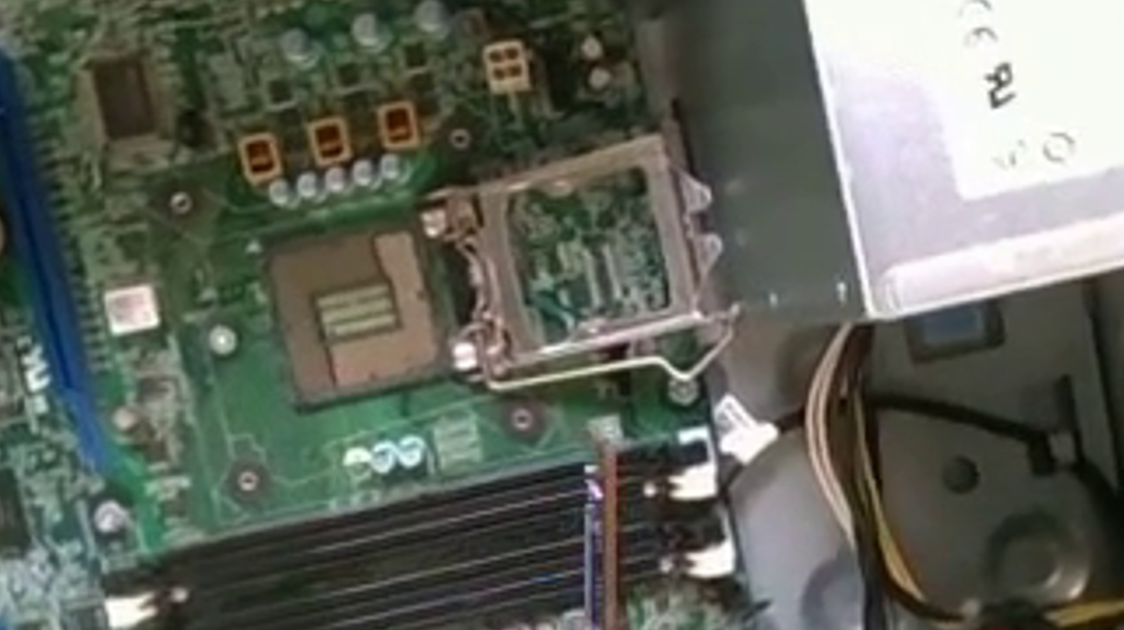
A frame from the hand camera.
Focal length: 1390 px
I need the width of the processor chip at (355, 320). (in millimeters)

About 41 mm, judging by the image.

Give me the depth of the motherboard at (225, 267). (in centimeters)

The camera is 36.4 cm from the motherboard at (225, 267).

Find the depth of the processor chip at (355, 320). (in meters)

0.364 m from the camera.

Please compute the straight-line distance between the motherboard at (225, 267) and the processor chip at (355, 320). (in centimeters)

3.7 cm or so.

